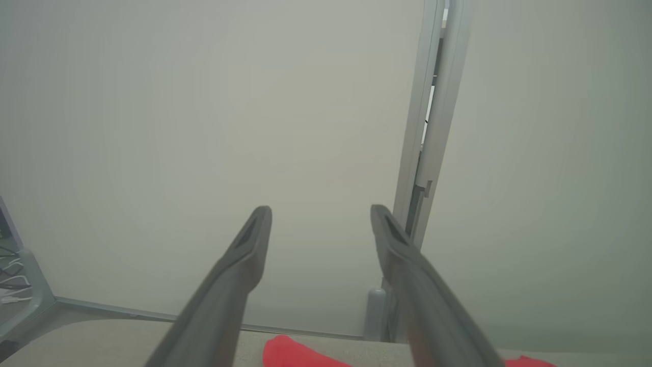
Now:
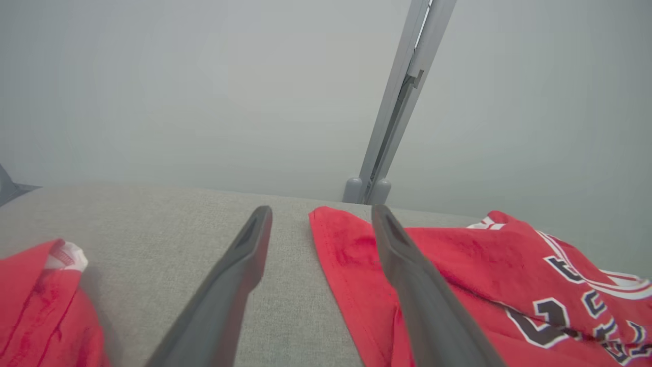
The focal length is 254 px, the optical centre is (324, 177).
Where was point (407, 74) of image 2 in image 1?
[416, 183]
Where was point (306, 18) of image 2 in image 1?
[305, 147]
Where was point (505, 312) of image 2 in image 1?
out of view
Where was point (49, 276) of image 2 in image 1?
out of view
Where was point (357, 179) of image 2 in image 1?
[380, 290]
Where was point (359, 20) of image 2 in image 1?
[356, 143]
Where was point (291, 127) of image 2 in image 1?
[301, 244]
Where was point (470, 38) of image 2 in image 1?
[475, 144]
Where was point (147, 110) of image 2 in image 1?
[165, 235]
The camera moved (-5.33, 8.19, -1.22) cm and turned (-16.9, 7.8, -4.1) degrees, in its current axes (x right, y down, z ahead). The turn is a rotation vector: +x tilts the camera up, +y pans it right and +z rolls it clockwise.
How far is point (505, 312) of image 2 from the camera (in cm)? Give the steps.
Match in image 1: out of view, so can't triangulate
Depth by eye ≈ 21.4 cm
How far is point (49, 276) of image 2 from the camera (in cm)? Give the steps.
Match in image 1: out of view, so can't triangulate
Depth by eye ≈ 17.0 cm
